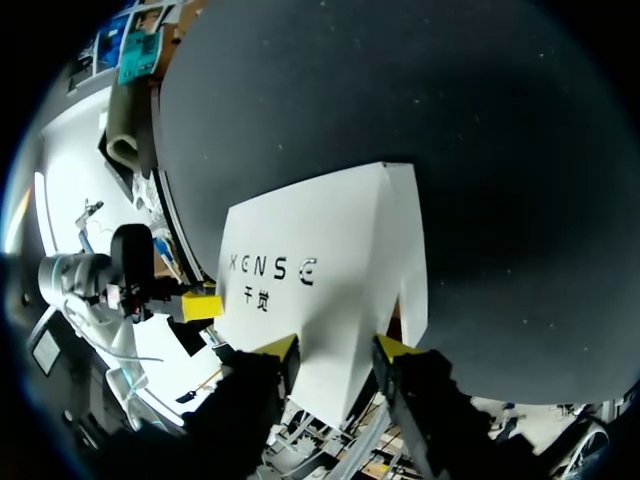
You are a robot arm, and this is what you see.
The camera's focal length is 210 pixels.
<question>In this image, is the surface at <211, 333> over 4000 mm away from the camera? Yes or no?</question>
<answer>No</answer>
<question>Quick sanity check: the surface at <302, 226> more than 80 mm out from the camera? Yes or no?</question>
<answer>Yes</answer>
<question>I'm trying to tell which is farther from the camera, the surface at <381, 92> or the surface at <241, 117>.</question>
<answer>The surface at <241, 117></answer>
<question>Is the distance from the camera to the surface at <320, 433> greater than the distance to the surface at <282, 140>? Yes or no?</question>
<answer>Yes</answer>
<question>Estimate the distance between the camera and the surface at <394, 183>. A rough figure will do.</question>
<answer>About 108 mm</answer>
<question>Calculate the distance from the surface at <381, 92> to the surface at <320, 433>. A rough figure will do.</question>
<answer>About 4522 mm</answer>
